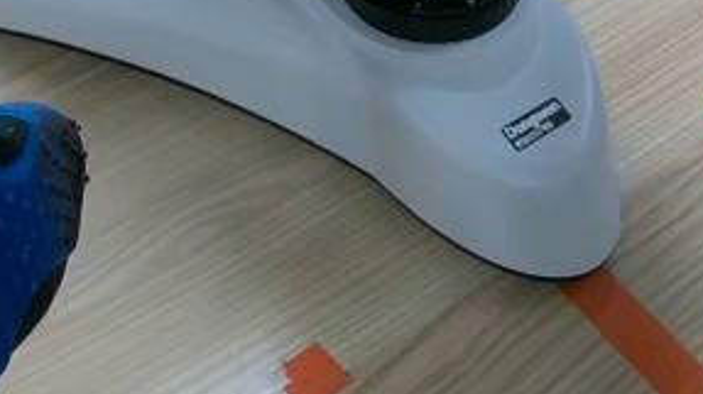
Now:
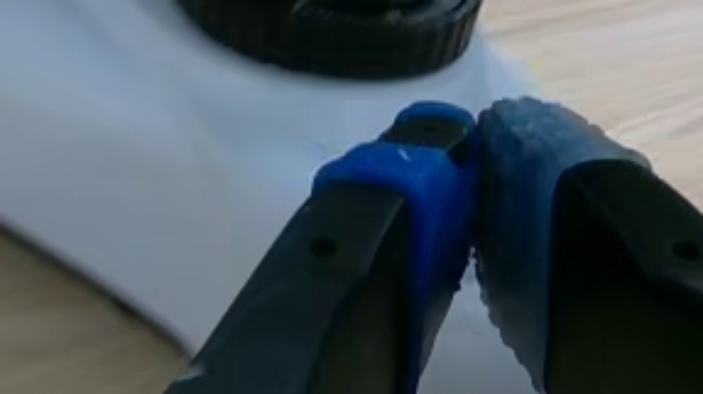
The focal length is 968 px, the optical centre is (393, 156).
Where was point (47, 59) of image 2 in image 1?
[277, 35]
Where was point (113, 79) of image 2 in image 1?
[319, 48]
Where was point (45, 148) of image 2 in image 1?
[285, 85]
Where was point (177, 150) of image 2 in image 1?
[362, 91]
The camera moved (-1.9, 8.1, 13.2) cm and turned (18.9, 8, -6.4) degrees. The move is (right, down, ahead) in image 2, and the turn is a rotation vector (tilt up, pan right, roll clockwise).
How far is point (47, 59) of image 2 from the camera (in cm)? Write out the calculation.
In image 1: (277, 35)
Lens distortion: small
Corrected for the turn = (277, 35) rotated by (-18.9, -8, 6.4) degrees = (130, 338)
Parallax in y = 338 - 59 = 279 px
Pixels from centre = 338 - 156 = 182 px
Depth = (focal length * move down - pixels from centre * move ahead) / parallax = (968 * 8.1 - 182 * 13.2) / 279 = (7840.8 - 2402.4) / 279 = 5438.4 / 279 = 19.5 cm
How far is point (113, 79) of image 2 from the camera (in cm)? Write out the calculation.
In image 1: (319, 48)
Lens distortion: small
Corrected for the turn = (319, 48) rotated by (-18.9, -8, 6.4) degrees = (172, 356)
Parallax in y = 356 - 79 = 277 px
Pixels from centre = 356 - 156 = 200 px
Depth = (focal length * move down - pixels from centre * move ahead) / parallax = (968 * 8.1 - 200 * 13.2) / 277 = (7840.8 - 2640) / 277 = 5200.8 / 277 = 18.8 cm
